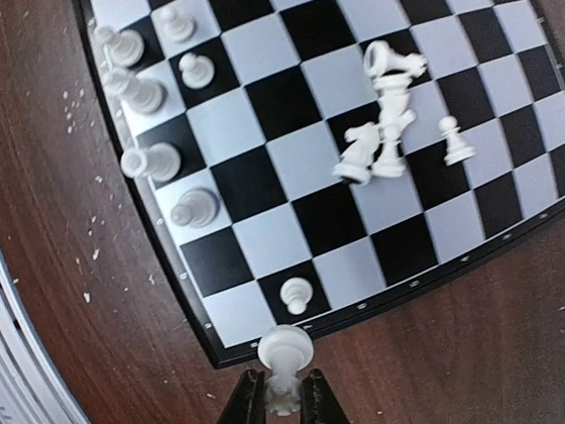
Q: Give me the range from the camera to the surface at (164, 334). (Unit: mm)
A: Approx. 202 mm
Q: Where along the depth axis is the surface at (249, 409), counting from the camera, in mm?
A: Approx. 70 mm
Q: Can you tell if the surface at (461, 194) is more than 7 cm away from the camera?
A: Yes
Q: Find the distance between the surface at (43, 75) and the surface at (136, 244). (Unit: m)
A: Approx. 0.134 m
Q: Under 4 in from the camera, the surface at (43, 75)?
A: No
